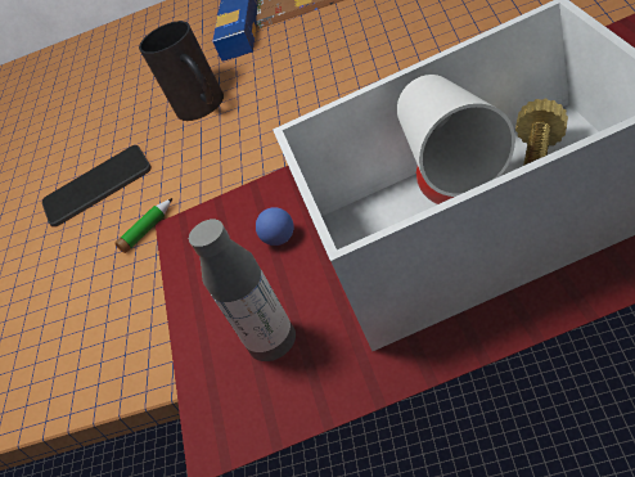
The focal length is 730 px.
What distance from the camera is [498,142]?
632 mm

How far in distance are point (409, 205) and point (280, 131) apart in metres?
0.152

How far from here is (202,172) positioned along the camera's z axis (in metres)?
0.914

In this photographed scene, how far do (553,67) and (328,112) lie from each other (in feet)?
0.765

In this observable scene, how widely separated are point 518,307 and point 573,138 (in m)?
0.215

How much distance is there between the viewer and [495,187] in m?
0.554

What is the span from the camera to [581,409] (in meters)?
1.183

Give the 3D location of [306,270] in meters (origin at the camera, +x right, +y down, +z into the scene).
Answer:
(-0.011, 0.032, 0.731)

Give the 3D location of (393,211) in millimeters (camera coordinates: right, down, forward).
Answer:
(78, -27, 746)

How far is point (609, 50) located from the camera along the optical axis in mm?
640

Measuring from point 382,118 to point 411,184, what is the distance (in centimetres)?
8.2

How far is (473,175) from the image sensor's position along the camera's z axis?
2.108 feet

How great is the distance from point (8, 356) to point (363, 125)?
45.6 cm

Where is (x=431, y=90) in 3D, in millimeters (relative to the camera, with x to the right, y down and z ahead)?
(98, -127, 638)

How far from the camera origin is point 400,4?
1044mm

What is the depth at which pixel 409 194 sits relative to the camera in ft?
2.480

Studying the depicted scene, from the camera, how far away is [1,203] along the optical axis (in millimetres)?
1023
